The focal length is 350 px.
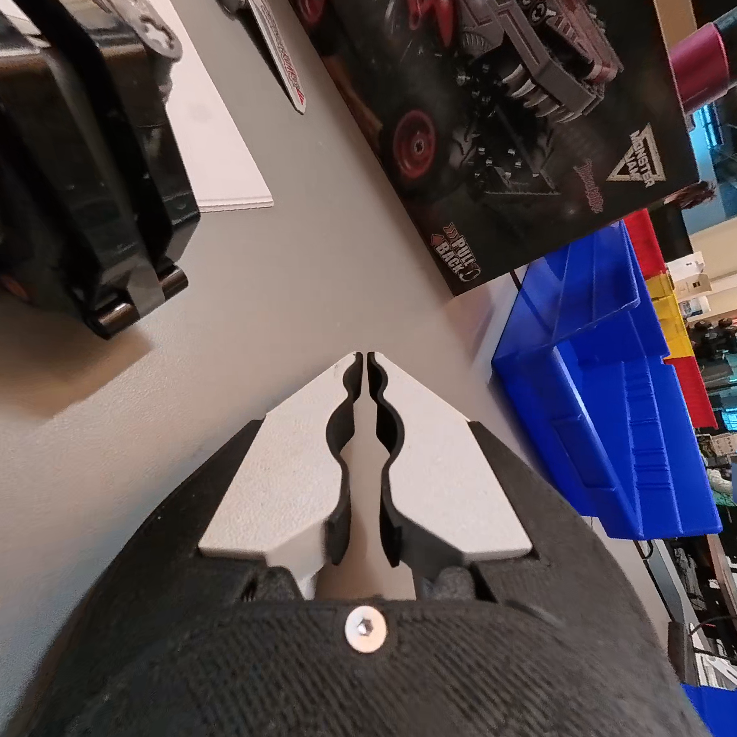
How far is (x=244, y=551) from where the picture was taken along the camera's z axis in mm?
62

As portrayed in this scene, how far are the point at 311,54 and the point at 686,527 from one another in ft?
1.435

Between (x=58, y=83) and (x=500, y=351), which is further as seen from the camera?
(x=500, y=351)

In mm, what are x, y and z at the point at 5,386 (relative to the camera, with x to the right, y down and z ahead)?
(-84, 5, 80)

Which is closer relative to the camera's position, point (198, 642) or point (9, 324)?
point (198, 642)

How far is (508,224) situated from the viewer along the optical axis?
0.227 meters

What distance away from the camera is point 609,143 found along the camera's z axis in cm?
18.7

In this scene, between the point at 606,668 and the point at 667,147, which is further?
the point at 667,147

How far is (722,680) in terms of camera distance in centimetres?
56.0

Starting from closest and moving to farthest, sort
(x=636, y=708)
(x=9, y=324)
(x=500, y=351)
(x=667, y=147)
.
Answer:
(x=636, y=708), (x=9, y=324), (x=667, y=147), (x=500, y=351)

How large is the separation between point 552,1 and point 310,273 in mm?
166

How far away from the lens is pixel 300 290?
157 millimetres

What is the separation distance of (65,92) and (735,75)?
497mm

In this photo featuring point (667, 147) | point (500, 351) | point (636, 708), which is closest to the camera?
point (636, 708)

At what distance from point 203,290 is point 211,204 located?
3.7 centimetres

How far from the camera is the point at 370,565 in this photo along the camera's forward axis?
0.465ft

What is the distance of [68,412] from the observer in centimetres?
8.7

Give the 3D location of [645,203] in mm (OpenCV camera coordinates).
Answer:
(148, -88, 194)

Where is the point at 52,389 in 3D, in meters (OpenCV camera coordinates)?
(-0.079, 0.005, 0.086)

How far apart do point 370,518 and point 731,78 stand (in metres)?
0.479

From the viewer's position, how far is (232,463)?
0.080 m

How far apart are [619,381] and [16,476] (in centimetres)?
56.0

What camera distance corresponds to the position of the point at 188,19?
6.00 inches
